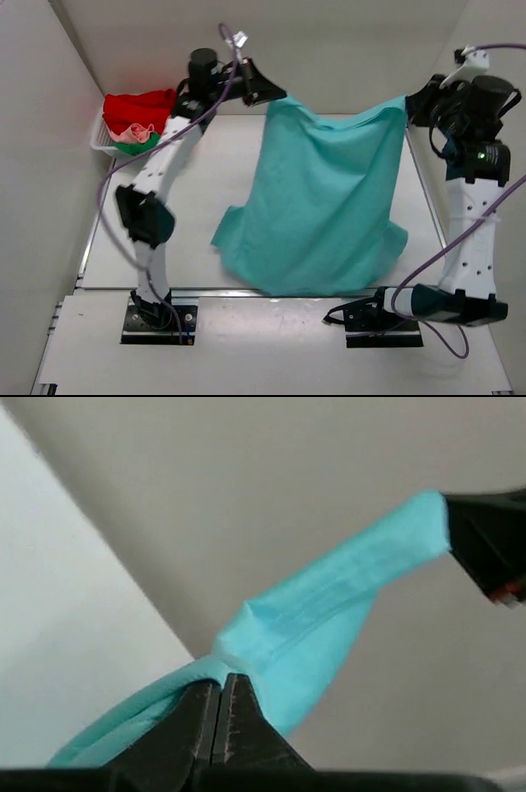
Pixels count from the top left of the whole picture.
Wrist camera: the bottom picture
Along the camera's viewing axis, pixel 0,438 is 65.8 centimetres out.
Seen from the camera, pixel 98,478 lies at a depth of 74.7 centimetres.
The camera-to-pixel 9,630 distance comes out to 55.6 centimetres.
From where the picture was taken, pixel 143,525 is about 76.3 centimetres away.
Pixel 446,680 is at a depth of 75.7 centimetres.
